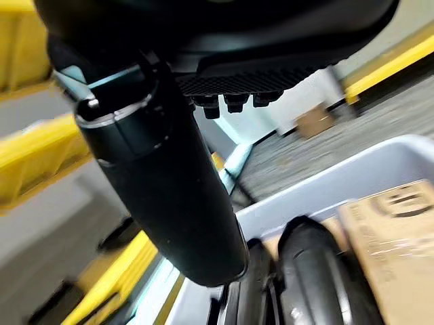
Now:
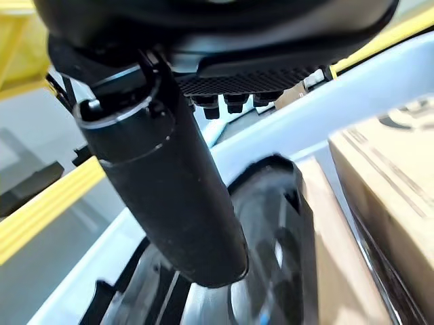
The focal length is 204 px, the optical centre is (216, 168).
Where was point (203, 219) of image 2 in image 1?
on the gripper
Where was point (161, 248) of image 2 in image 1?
on the gripper
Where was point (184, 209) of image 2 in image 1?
on the gripper
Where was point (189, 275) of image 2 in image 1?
on the gripper
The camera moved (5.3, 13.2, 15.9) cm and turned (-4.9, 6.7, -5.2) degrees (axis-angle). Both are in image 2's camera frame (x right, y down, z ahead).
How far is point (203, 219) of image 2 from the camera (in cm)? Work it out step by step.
Match in image 1: it moves with the camera, so can't triangulate
Depth ≈ 7.1 cm
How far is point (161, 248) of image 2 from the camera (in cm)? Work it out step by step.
Match in image 1: it moves with the camera, so can't triangulate
Depth ≈ 7.6 cm
